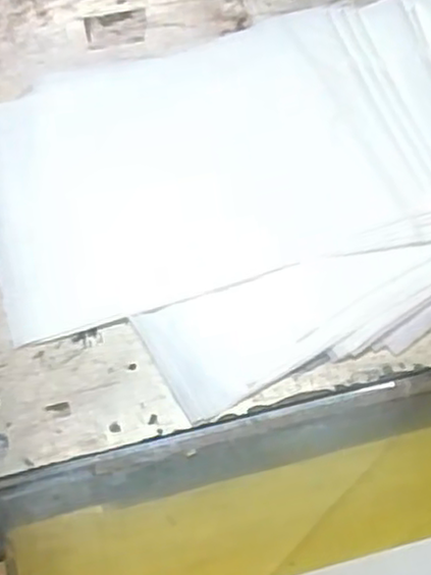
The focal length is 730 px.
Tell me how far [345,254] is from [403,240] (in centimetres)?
4.8

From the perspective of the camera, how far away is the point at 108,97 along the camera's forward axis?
671 millimetres

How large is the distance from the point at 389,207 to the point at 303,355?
143 mm

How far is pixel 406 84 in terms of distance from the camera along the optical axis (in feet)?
2.171

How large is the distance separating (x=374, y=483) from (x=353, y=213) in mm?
212

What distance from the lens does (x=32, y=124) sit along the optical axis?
666mm

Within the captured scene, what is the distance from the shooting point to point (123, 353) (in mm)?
558

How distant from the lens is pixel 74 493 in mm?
517

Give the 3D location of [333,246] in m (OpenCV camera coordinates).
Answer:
(0.094, -0.032, 0.577)

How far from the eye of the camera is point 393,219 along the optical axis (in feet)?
1.908

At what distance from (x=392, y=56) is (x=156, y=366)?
360 millimetres

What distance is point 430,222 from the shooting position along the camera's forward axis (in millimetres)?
578

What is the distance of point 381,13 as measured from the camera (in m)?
0.692

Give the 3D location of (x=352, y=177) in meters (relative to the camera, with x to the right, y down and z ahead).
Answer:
(0.113, -0.089, 0.599)

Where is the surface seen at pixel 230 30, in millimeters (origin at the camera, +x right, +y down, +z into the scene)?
(16, -246, 715)

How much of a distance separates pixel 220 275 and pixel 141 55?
0.860 feet

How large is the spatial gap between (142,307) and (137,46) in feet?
0.937

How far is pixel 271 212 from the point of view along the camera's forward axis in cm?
59.4
